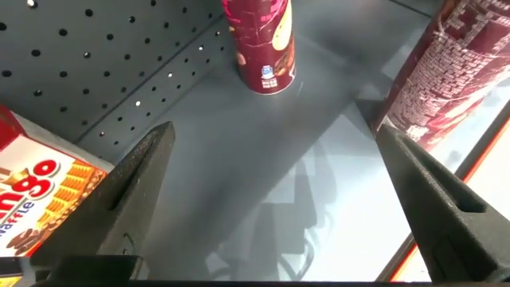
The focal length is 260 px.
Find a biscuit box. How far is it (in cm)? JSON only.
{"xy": [52, 174], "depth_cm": 19.9}
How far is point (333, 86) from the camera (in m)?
0.306
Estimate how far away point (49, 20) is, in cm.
18.5
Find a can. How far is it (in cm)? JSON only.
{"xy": [259, 18], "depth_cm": 21.0}
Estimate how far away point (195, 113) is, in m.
0.315
